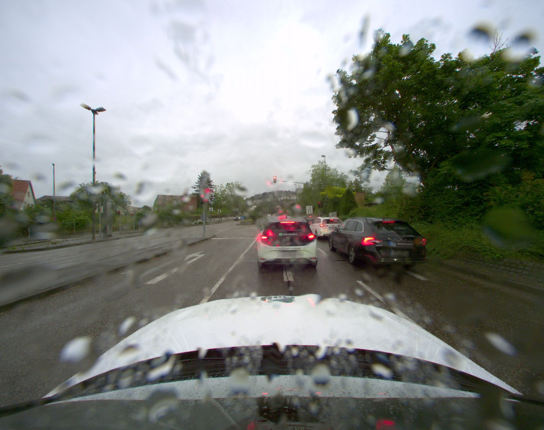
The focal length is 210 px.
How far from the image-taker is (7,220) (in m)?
28.8

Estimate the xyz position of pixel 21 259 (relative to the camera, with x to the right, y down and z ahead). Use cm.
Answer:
(-1058, 183, 909)

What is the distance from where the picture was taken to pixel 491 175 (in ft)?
26.1

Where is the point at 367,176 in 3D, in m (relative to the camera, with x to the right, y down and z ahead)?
(6.91, -2.72, 15.33)

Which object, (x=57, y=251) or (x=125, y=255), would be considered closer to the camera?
(x=125, y=255)

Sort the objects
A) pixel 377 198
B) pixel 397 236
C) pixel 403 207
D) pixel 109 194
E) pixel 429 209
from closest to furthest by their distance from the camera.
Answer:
pixel 397 236 → pixel 429 209 → pixel 403 207 → pixel 377 198 → pixel 109 194

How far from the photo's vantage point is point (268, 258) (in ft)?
19.1

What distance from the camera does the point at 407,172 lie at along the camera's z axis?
1280cm

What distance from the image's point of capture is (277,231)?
5.89 metres

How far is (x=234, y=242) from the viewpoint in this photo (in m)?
12.6

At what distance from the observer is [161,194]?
7421cm

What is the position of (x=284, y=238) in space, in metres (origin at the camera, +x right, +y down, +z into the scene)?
(0.34, 0.65, 5.88)

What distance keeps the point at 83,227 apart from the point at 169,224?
12.2 meters

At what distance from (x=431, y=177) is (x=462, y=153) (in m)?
1.87

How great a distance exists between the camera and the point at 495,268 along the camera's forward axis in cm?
543

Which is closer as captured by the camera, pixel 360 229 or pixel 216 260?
pixel 360 229

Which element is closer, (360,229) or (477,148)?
(360,229)

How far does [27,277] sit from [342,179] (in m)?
57.4

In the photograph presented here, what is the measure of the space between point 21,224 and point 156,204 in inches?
1765

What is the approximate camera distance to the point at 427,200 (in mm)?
10085

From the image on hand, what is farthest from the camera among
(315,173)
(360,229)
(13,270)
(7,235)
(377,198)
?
(315,173)

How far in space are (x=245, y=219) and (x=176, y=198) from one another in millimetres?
49040

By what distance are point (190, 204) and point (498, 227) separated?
82.0 meters
